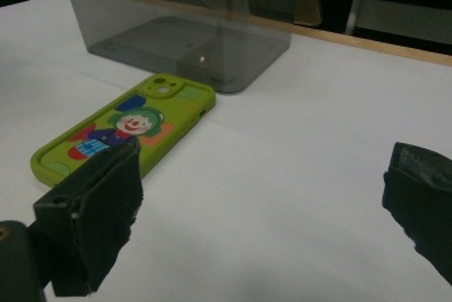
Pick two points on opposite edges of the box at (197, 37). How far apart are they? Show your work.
Actual span: about 24.9 cm
Endpoints: (83, 37), (290, 37)
Span in the image = 290 - 83 = 207 px
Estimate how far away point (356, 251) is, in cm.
16.5
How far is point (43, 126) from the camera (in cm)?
24.8
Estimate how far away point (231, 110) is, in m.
0.272
